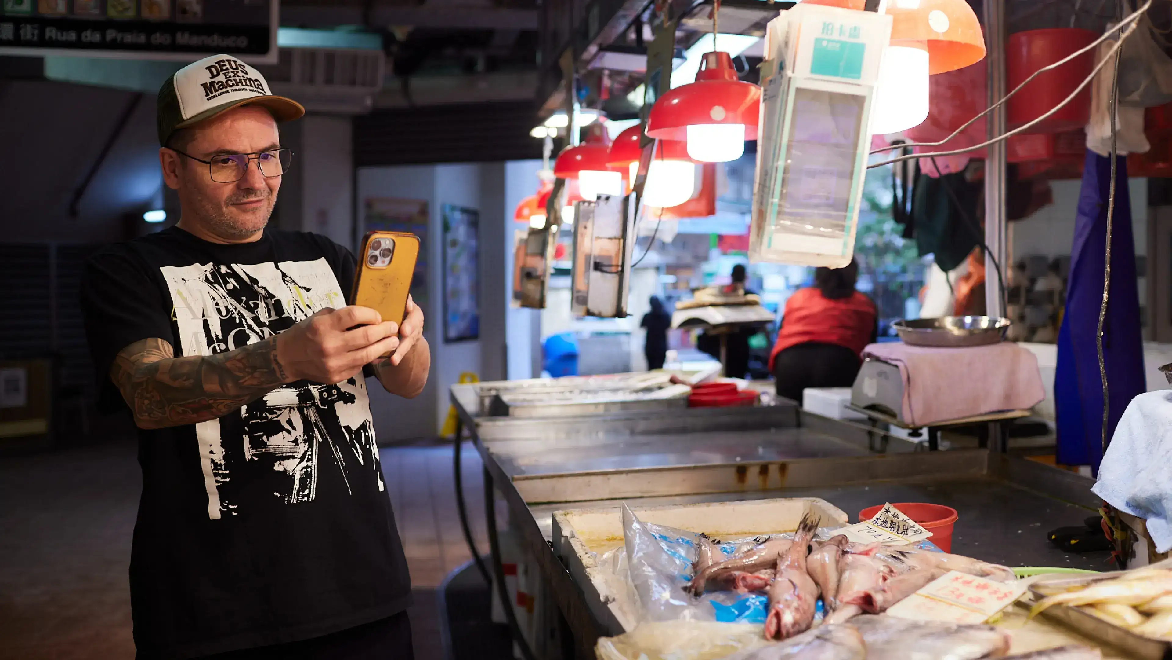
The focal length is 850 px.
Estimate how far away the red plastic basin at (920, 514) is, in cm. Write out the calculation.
Edge pixels: (859, 512), (951, 545)
Physical span ≈ 18.9 cm
Span in the image = √((951 - 859)² + (545 - 512)²) = 98 px
Distance from the camera = focal length × physical span / span in the image = 850 × 18.9 / 98 = 163.9 cm
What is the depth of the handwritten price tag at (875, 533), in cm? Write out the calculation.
Edge pixels: (831, 533), (899, 535)
Physical span ≈ 11.7 cm
Span in the image = √((899 - 831)² + (535 - 533)²) = 68 px
Distance from the camera = focal length × physical span / span in the image = 850 × 11.7 / 68 = 146.2 cm
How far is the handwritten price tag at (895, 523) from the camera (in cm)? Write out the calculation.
Edge pixels: (885, 503), (931, 536)
Physical span ≈ 10.1 cm
Span in the image = √((931 - 885)² + (536 - 503)²) = 57 px
Distance from the camera = focal length × physical span / span in the image = 850 × 10.1 / 57 = 150.6 cm
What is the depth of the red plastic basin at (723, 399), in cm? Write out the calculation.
Edge pixels: (687, 399), (758, 397)
Physical span ≈ 31.3 cm
Span in the image = √((758 - 687)² + (399 - 397)²) = 71 px
Distance from the camera = focal length × physical span / span in the image = 850 × 31.3 / 71 = 374.7 cm
